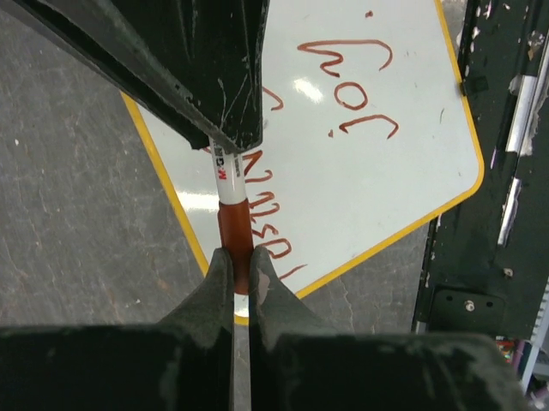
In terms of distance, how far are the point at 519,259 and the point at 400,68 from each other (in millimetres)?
244

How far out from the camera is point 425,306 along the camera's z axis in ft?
1.46

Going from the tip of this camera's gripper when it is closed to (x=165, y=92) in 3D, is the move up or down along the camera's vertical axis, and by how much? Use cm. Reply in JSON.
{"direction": "up", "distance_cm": 4.7}

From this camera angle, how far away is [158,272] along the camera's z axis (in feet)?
1.69

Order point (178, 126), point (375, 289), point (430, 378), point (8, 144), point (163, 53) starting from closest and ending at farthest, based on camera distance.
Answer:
point (430, 378), point (163, 53), point (178, 126), point (375, 289), point (8, 144)

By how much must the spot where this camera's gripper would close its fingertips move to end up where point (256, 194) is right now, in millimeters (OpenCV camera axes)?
(-1, -27, 118)

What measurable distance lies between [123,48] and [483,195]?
40.2 centimetres

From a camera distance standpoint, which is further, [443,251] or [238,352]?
[443,251]

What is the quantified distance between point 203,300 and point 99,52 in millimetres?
66

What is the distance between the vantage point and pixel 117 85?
0.10m

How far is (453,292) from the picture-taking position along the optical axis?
0.43 m

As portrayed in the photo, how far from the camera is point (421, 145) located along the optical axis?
328 millimetres

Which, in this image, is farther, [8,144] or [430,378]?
[8,144]

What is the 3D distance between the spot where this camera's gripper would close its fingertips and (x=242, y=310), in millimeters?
65

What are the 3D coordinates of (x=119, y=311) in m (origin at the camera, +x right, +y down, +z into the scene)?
(-0.240, 0.164, 0.555)

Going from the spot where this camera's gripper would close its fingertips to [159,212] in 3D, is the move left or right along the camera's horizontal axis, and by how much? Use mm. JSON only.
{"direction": "left", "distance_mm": 140}

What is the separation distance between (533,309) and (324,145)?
31.3cm

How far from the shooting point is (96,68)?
9.2cm

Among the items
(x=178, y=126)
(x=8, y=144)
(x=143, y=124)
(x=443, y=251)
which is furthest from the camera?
(x=8, y=144)

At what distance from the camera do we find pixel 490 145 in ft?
1.24

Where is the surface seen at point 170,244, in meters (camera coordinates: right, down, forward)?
(-0.142, 0.053, 0.495)

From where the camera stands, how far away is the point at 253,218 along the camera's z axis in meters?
0.27

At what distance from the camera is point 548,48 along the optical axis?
342mm

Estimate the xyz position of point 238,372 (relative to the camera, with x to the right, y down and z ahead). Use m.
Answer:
(-0.005, 0.023, 0.049)

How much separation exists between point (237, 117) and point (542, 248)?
408mm

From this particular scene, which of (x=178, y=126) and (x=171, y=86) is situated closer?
(x=171, y=86)

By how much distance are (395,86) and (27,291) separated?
63.0 centimetres
